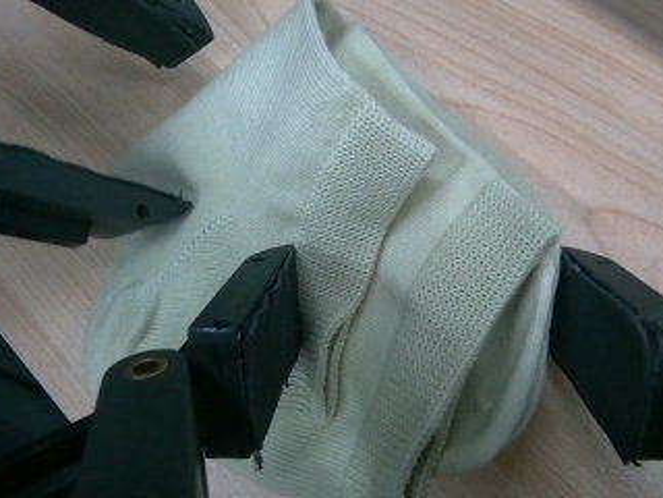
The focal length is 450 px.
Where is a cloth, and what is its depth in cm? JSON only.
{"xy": [315, 156], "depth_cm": 8.3}
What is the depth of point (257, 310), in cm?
6.8
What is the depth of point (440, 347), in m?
0.08
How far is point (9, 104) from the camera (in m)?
0.15
